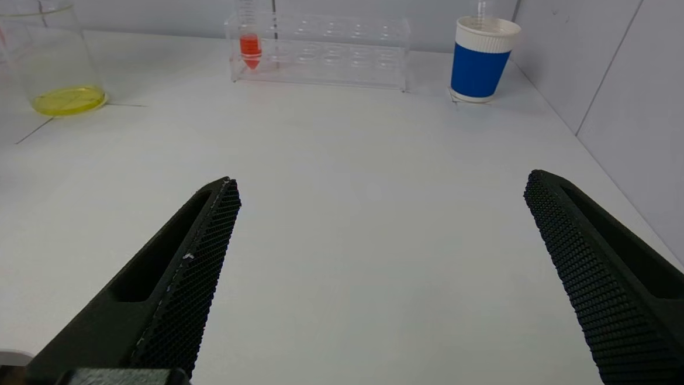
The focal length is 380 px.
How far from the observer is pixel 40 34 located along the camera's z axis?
382mm

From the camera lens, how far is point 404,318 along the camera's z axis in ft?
0.790

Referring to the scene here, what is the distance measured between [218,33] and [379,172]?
1.537ft

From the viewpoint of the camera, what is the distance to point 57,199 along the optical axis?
32.1 cm

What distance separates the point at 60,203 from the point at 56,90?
0.171 m

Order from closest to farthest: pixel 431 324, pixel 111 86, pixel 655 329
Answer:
1. pixel 655 329
2. pixel 431 324
3. pixel 111 86

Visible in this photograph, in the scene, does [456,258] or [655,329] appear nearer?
[655,329]

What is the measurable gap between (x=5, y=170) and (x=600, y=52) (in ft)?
1.971

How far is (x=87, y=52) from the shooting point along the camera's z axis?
433 mm

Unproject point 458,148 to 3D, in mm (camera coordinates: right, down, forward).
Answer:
(125, -46, 406)

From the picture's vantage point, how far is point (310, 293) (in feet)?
0.835

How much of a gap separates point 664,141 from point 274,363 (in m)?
0.356

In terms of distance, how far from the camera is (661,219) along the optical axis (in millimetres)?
312

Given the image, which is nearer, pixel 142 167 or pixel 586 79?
pixel 142 167

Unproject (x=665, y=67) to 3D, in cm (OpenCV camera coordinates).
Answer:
(27.7, -10.7, 31.8)

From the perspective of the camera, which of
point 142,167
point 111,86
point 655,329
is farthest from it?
point 111,86

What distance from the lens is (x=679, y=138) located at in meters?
0.299

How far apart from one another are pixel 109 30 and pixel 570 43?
727 mm

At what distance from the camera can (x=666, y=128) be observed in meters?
0.313

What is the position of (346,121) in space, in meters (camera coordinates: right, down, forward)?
(0.006, -0.082, 0.446)

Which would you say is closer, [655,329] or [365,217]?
[655,329]

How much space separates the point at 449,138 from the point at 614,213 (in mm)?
174

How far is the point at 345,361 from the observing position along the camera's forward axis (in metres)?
0.218
